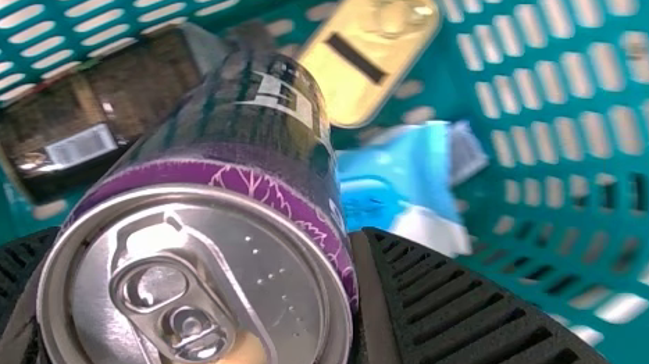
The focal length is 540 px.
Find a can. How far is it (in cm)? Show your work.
Location: (57, 138)
Edges: (2, 166), (225, 54)
Apparent size = sqrt((225 - 2)**2 + (166 - 54)**2) = 250 px
True size ~ 13.4 cm
Distance from the camera = focal length * true size / apparent size = 540 * 13.4 / 250 = 28.9 cm
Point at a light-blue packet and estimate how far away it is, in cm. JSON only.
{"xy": [396, 179], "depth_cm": 30.4}
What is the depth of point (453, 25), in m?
0.353
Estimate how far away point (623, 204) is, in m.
0.280
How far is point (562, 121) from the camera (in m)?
0.307
